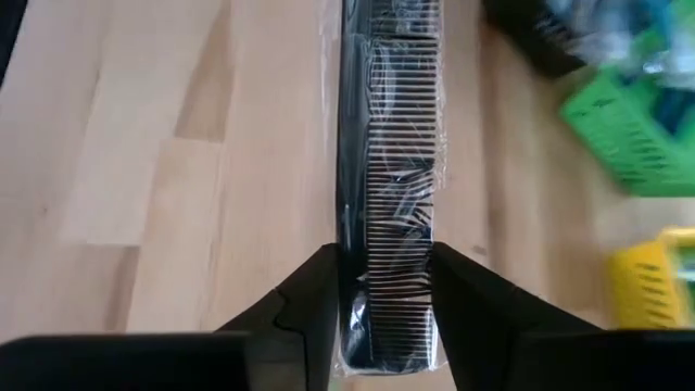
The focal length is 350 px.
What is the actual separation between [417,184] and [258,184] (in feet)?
0.52

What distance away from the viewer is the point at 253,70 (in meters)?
0.26

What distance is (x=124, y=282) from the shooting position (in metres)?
0.21

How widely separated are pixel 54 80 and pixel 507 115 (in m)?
0.32

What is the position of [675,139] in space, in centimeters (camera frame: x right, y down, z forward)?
(20.5, -3.6, 22.3)

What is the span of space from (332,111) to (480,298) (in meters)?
0.21

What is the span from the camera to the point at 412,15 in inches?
3.89

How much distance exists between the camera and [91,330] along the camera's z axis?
0.20 meters

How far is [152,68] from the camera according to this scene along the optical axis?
24.4cm

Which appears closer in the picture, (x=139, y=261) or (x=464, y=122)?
(x=139, y=261)

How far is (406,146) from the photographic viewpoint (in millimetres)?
99

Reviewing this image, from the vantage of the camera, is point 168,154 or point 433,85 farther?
point 168,154

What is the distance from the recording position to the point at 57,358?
1.36 inches

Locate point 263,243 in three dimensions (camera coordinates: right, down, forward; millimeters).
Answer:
(-59, 30, 227)

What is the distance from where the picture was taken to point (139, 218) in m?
0.22

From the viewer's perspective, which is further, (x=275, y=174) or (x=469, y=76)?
(x=469, y=76)

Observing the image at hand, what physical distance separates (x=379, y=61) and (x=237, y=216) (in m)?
0.16
